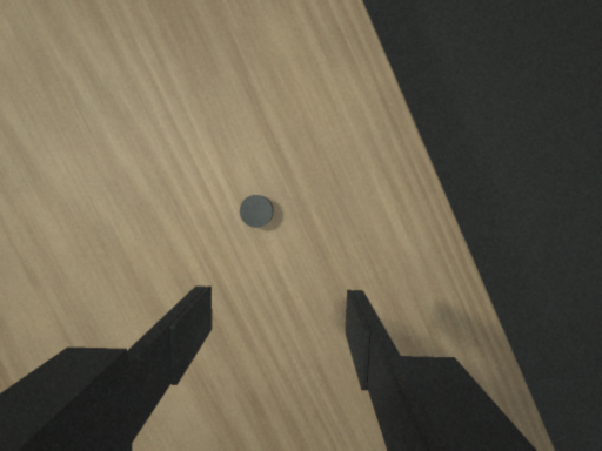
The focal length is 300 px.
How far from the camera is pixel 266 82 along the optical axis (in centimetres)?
25.1

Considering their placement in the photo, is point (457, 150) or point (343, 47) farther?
point (457, 150)

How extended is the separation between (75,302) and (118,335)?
0.153 ft

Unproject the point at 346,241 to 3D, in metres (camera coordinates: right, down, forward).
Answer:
(0.039, 0.014, 0.261)

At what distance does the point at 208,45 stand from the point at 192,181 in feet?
0.371

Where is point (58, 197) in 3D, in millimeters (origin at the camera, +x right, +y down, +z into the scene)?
(-208, -24, 259)

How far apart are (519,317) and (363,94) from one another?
1211 mm

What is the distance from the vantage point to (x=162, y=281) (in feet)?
0.866

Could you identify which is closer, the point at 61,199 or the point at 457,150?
the point at 61,199

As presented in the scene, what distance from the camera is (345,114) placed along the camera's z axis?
0.253 meters

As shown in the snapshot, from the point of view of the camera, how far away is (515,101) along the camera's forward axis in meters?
1.040

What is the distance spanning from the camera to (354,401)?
27.2 cm

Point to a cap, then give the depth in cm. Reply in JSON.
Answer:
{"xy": [256, 210], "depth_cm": 24.7}

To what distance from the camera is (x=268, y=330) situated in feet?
0.877

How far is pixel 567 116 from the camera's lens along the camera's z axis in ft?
3.426

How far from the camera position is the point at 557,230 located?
107.4 centimetres

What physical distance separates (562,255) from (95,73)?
55.33 inches
